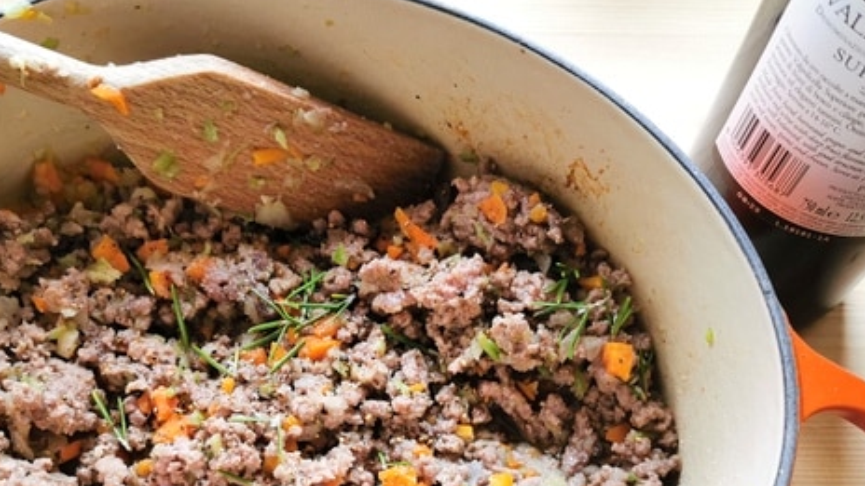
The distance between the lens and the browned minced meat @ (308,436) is 48.7 cm.
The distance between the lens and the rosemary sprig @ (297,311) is 50.7 cm.
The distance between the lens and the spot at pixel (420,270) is 50.3 cm.
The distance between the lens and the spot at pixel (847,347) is 52.7 cm.
